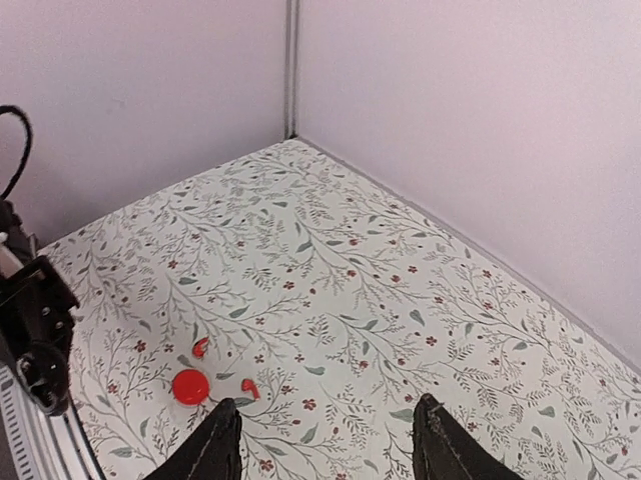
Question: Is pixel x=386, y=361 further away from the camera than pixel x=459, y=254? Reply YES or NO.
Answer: NO

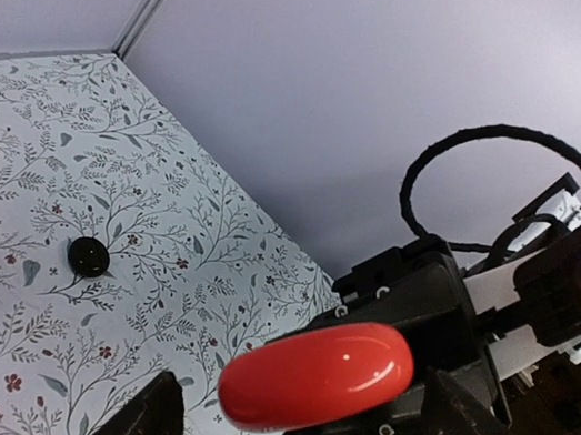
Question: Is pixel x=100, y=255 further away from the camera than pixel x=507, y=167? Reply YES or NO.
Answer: NO

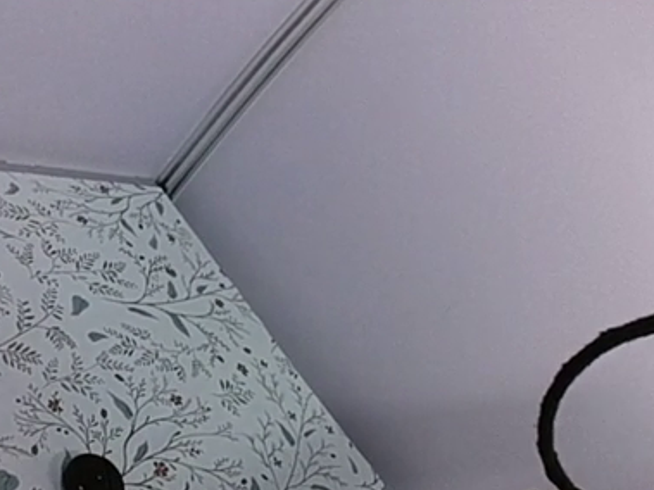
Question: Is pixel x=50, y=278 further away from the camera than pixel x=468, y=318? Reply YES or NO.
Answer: NO

